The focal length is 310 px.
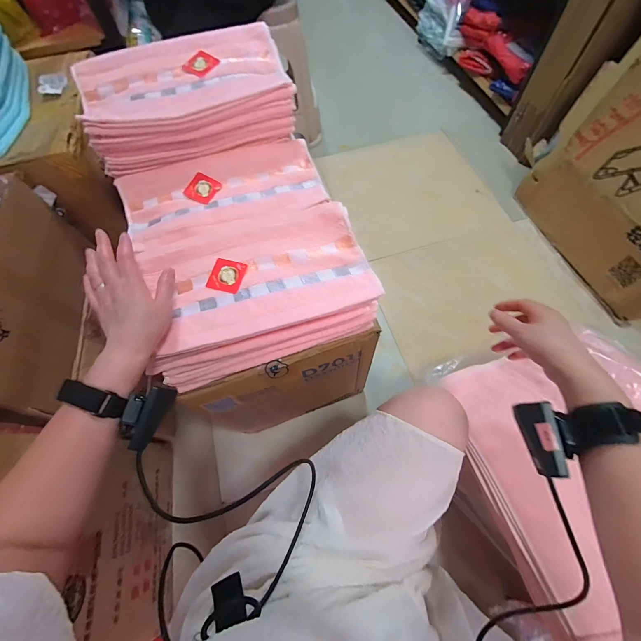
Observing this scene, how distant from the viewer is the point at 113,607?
0.538 metres

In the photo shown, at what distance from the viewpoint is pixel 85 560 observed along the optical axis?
19.48 inches

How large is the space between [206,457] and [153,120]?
2.594 ft

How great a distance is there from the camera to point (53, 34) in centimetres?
80.1

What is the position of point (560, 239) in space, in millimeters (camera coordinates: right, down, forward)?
(840, -282, 1087)

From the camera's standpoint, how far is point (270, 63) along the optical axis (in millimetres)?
553

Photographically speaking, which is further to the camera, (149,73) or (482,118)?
(482,118)

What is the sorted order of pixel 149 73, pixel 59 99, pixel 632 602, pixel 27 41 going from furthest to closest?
pixel 27 41 → pixel 59 99 → pixel 149 73 → pixel 632 602

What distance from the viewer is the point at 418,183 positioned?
125.0 cm

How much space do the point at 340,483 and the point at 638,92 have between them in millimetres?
1243

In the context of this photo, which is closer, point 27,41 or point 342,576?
point 342,576

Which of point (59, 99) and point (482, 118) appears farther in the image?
point (482, 118)

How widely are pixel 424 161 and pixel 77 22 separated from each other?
1166mm

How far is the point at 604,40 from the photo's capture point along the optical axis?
3.025 ft

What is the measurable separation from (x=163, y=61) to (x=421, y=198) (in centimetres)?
97.4

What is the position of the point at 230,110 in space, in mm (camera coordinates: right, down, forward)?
(-147, -343, 507)

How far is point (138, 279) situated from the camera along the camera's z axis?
369 mm

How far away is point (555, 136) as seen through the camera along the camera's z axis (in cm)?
107.5

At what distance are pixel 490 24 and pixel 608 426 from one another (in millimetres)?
1776

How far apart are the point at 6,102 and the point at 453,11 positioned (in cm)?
184.9

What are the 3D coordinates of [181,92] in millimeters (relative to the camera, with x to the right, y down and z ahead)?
(-233, -381, 519)

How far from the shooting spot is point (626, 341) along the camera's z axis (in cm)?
95.0

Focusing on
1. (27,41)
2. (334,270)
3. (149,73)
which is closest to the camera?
(334,270)
